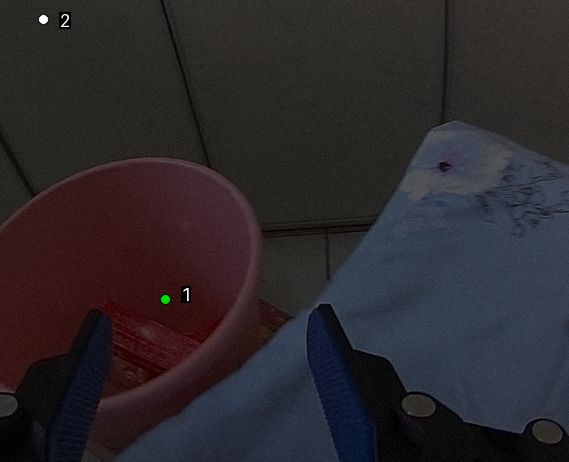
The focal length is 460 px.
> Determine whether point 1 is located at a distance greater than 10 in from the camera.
yes
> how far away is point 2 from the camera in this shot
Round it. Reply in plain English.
I'd estimate 22 in.
